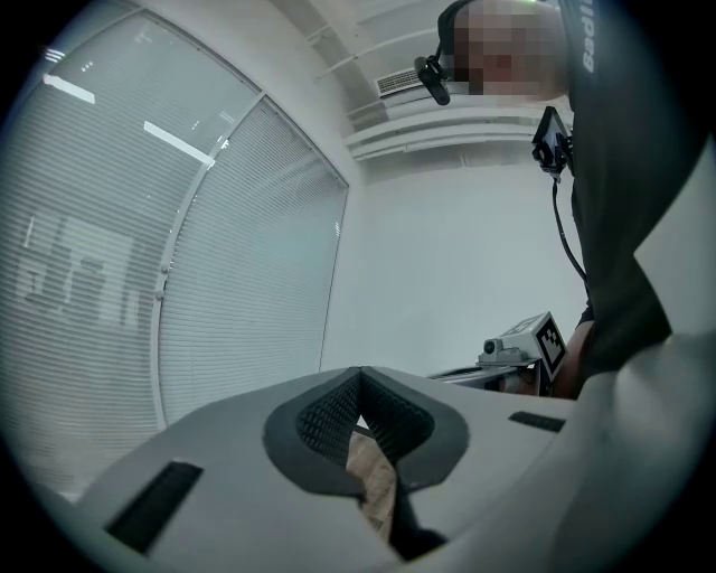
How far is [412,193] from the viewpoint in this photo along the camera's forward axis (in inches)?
62.65

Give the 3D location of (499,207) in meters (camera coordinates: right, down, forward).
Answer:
(1.281, -0.723, 1.192)

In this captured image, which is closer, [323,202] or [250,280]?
[250,280]

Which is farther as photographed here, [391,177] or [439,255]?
[391,177]

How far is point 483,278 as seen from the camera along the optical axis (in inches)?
46.49

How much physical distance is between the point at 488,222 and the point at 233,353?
6.841 ft

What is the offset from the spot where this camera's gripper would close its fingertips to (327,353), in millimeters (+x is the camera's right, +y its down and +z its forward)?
(-287, 534, 1311)

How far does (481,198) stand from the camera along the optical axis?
4.175 feet

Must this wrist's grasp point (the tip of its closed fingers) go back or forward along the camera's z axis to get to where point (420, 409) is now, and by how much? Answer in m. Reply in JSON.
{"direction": "back", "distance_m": 0.051}

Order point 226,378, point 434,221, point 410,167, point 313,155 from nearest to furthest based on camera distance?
point 226,378 → point 313,155 → point 434,221 → point 410,167

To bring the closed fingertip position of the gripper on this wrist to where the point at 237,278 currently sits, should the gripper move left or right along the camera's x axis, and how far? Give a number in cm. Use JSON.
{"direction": "left", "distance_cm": 64.2}

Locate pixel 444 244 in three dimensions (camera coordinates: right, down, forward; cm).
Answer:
(75.1, -37.0, 136.2)

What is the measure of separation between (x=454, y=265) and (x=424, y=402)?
1476mm

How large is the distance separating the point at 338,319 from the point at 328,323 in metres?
0.134

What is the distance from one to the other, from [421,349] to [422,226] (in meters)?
1.099

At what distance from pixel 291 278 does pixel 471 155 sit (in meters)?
2.210

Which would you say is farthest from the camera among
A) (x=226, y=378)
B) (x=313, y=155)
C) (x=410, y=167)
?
(x=410, y=167)

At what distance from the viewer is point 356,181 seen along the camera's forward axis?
5.679ft

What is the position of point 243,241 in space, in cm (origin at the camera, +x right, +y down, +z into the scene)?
(-62.1, -24.6, 78.9)

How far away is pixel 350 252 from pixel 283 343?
1.042 metres

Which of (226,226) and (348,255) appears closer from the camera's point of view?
(226,226)

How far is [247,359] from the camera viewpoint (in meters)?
0.812

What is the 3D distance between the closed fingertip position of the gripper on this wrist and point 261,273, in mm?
984

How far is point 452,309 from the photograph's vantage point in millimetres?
1247

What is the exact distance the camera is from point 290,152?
978 mm

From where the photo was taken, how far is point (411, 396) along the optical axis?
67mm

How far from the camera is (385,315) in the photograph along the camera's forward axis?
1464 mm
